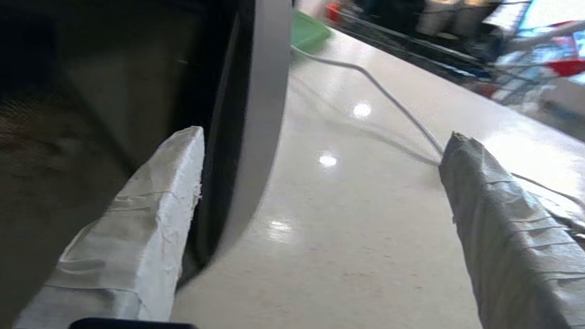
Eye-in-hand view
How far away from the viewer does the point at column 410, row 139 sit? 56.9 cm
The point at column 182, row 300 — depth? 30.4 cm
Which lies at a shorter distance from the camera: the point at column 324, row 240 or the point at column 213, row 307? the point at column 213, row 307
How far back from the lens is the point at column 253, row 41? 16.4 cm
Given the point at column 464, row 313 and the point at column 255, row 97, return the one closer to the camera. the point at column 255, row 97
